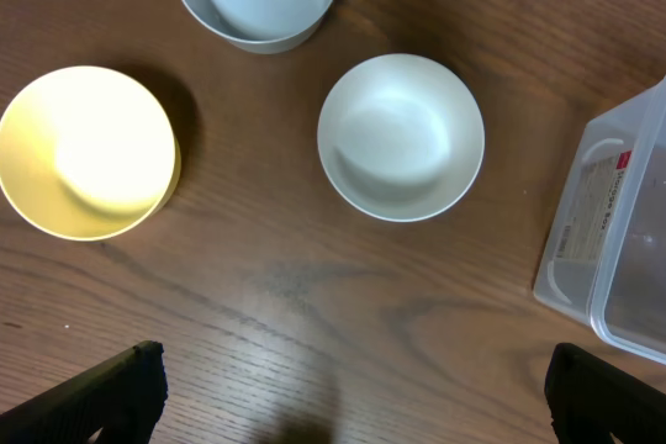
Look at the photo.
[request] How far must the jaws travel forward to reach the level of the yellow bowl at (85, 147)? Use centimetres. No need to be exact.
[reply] 23 centimetres
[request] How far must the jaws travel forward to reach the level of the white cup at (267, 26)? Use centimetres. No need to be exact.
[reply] 29 centimetres
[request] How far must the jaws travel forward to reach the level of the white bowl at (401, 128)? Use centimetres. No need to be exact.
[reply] 26 centimetres
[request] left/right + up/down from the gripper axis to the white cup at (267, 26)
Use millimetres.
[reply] Left: 68 millimetres, up: 74 millimetres
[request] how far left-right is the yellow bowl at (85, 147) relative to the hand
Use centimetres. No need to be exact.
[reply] Left: 21 centimetres
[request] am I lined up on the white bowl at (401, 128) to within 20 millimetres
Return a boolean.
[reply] False
